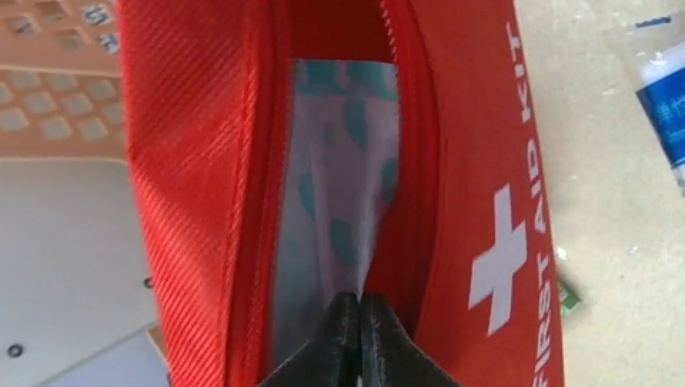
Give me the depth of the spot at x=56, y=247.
0.395 meters
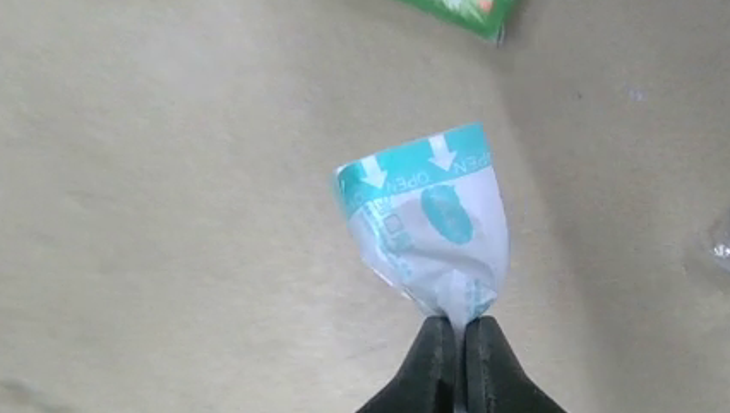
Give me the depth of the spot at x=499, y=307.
0.225 meters
